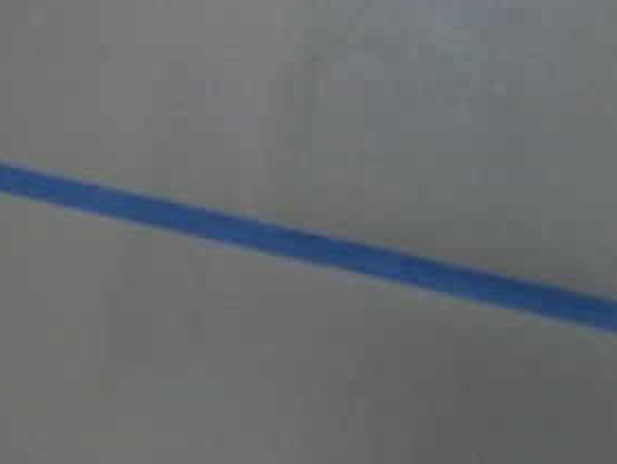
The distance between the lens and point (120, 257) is 34.8 centimeters.
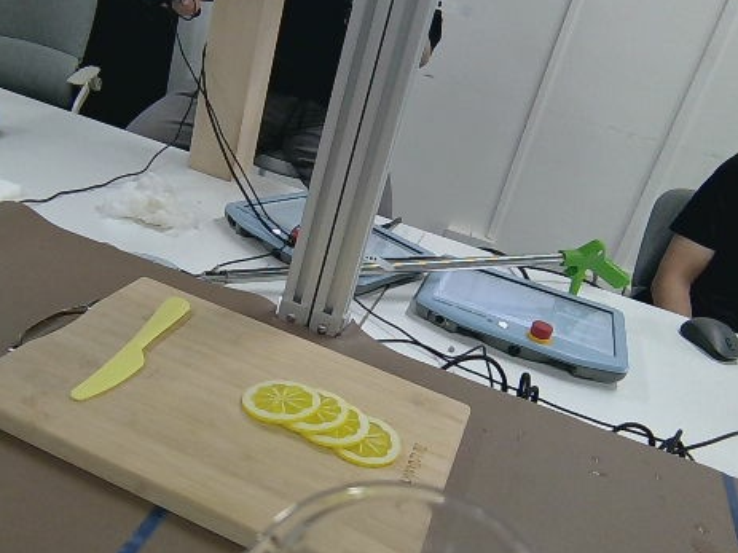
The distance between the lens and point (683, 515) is 60.5 centimeters.
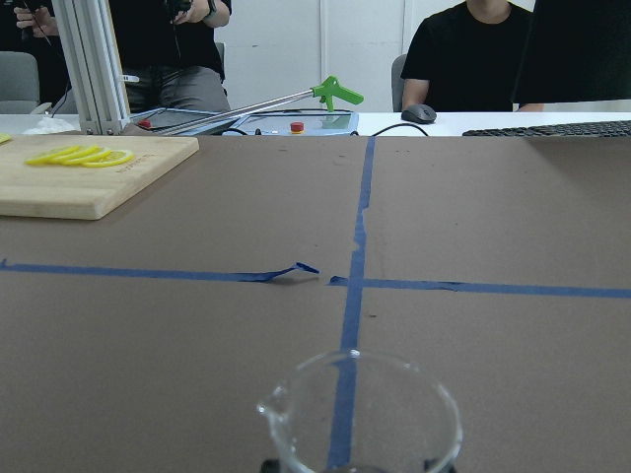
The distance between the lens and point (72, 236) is 38.8 centimeters.
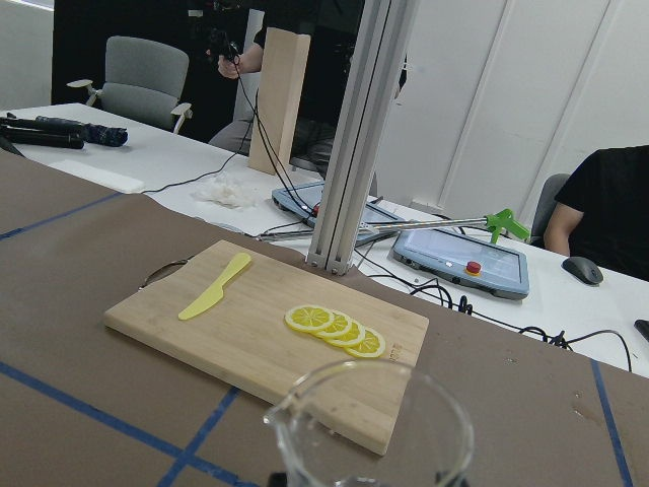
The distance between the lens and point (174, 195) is 111.8 centimeters.
